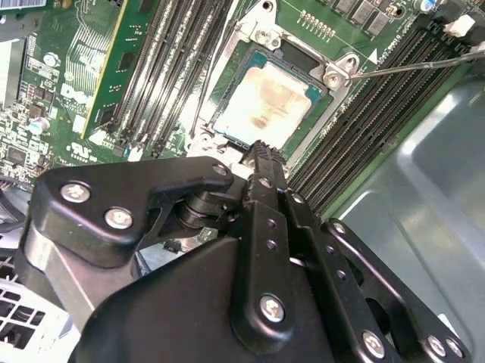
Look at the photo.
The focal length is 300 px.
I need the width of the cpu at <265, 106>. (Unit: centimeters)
5.1 cm
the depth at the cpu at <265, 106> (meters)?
0.176 m or so.
